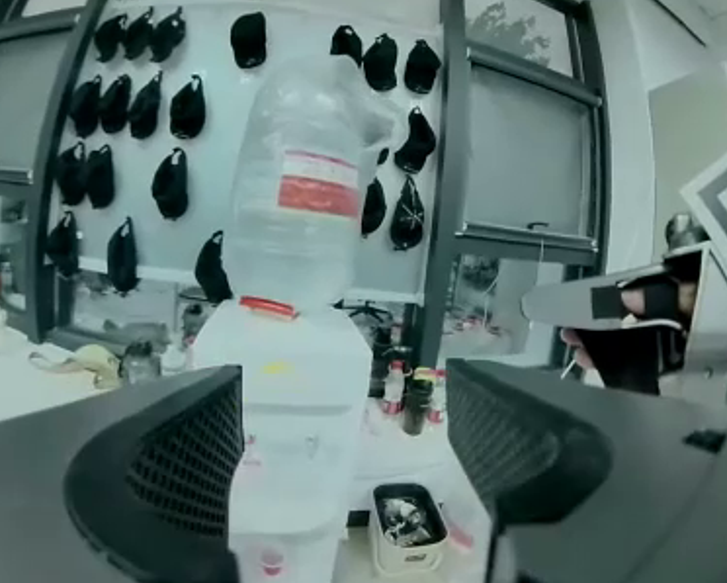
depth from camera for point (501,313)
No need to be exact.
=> ~139 centimeters.
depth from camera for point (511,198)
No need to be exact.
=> ~117 centimeters.
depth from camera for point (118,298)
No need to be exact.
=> ~110 centimeters.
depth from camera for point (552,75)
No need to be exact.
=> ~104 centimeters.
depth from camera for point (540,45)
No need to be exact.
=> ~109 centimeters.
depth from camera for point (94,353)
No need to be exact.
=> ~88 centimeters.
